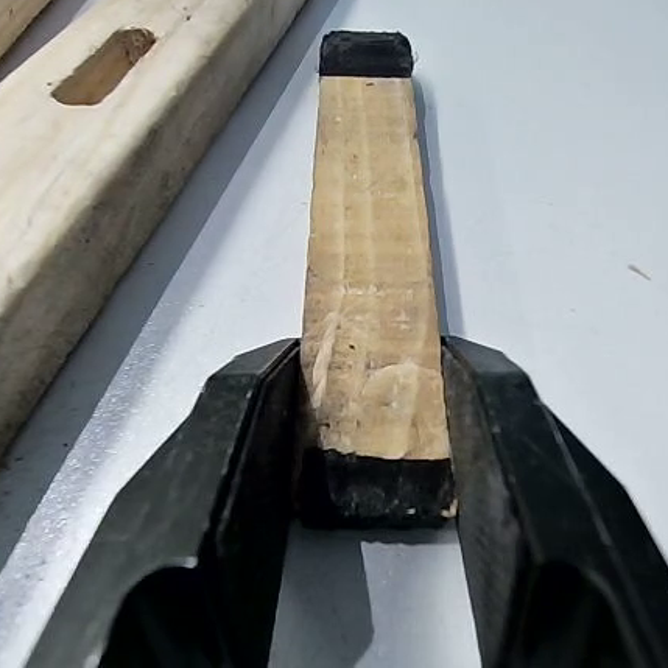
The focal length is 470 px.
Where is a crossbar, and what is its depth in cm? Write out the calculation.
Pixel: (362, 200)
Edge pixels: (306, 280), (434, 277)
Size in the image = sqrt((434 - 306)**2 + (280 - 277)**2) = 128 px
Physical size ~ 2.9 cm
Distance = focal length * physical size / size in the image = 470 * 2.9 / 128 = 10.6 cm
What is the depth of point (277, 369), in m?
0.080
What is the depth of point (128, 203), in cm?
10.8
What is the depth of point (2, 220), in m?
0.090
